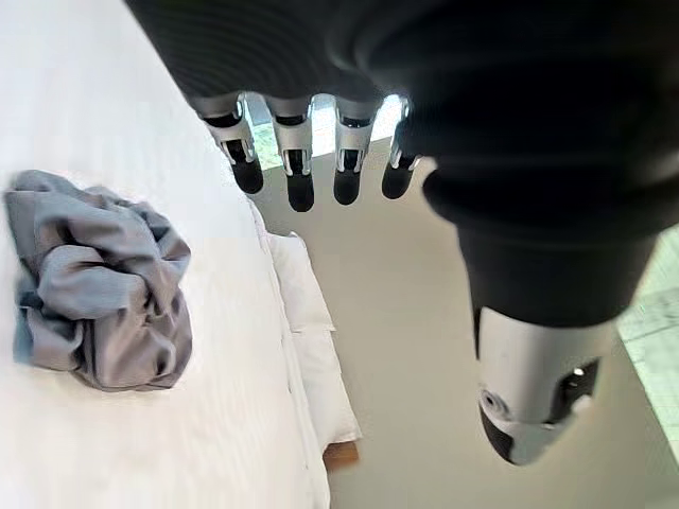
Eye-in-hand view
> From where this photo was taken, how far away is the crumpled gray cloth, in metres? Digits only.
0.262
